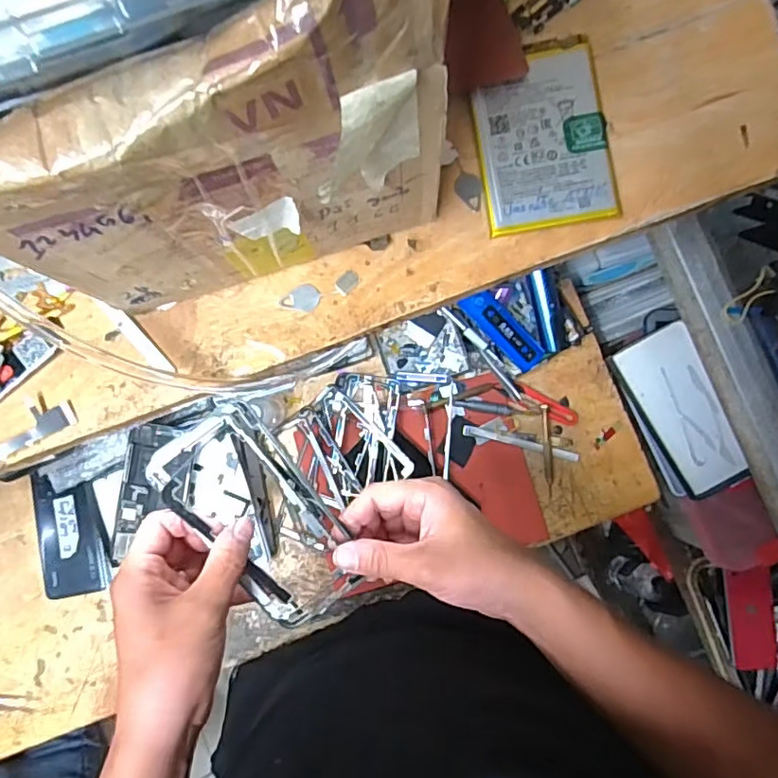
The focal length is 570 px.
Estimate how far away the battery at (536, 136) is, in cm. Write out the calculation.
Edges: (526, 48), (555, 227)
Actual span parallel to the image plane ~ 9.3 cm
Span in pixels = sqrt((555 - 526)**2 + (227 - 48)**2) = 181 px
Distance = focal length * actual span / span in pixels = 570 * 9.3 / 181 = 29.3 cm
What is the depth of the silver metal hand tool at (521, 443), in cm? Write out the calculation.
Edges: (462, 429), (579, 456)
Actual span parallel to the image plane ~ 14.3 cm
Span in pixels = sqrt((579 - 462)**2 + (456 - 429)**2) = 120 px
Distance = focal length * actual span / span in pixels = 570 * 14.3 / 120 = 67.9 cm
